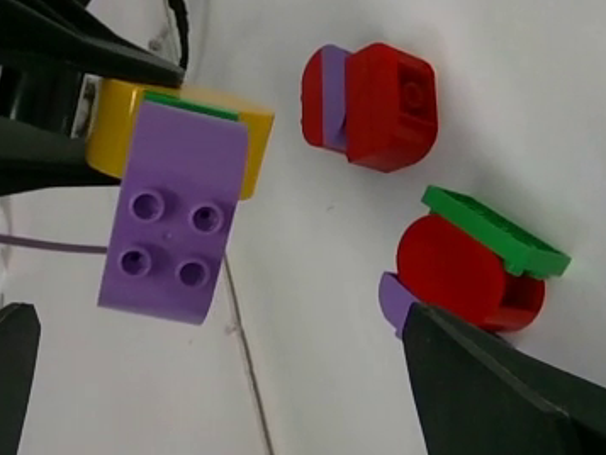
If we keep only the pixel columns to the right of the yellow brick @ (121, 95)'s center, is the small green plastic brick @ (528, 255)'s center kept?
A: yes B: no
A
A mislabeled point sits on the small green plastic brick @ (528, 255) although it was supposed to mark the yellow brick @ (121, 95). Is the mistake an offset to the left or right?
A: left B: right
B
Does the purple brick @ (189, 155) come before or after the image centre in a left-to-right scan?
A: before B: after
A
